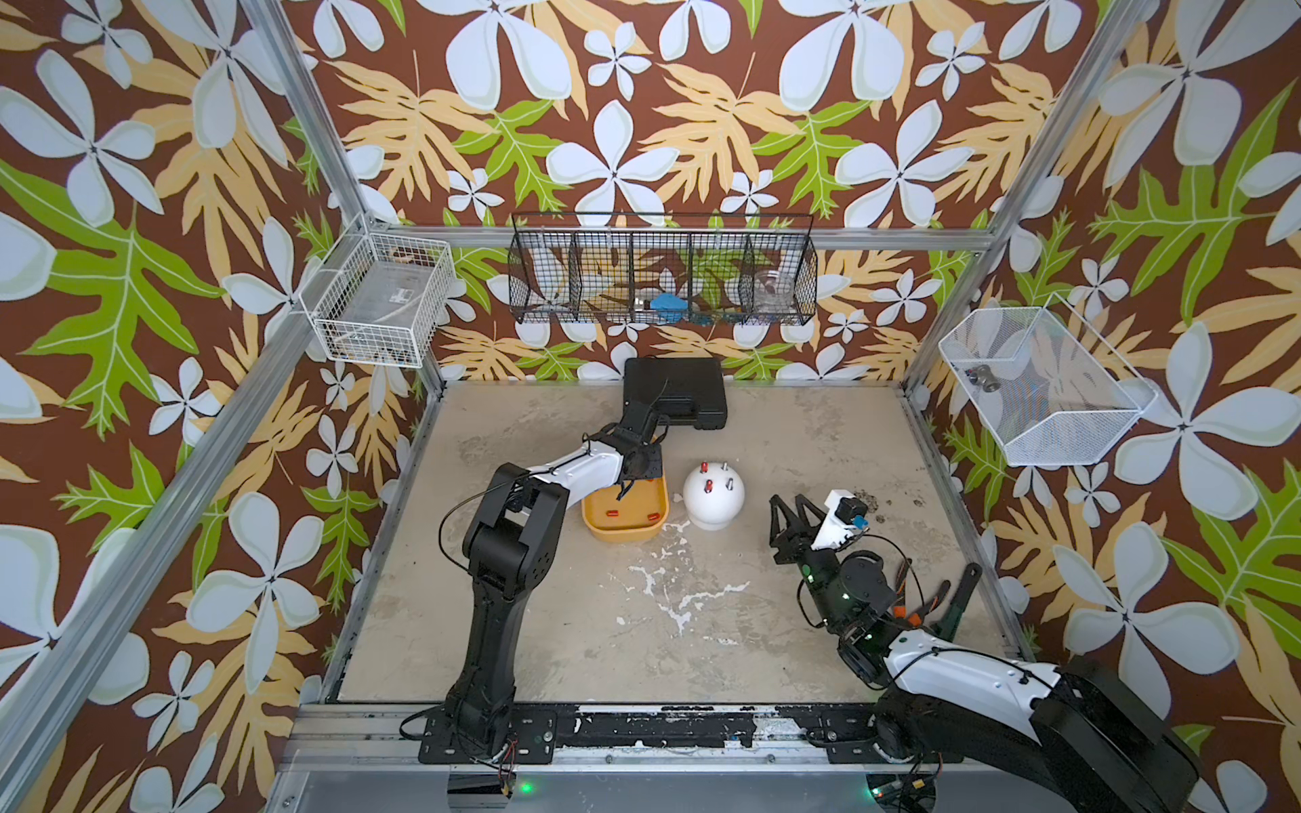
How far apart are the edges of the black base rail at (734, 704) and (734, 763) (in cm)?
7.9
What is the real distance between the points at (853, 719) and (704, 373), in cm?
74.1
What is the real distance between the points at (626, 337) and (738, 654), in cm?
71.0
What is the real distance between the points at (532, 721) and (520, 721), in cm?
2.0
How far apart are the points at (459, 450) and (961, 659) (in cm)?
96.8
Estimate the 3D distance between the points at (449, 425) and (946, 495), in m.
1.121
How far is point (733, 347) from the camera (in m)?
1.181
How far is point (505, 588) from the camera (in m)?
0.569
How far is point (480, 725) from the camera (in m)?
0.641
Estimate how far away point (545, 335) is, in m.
1.158
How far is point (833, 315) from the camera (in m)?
1.117
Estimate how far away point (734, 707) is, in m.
0.785
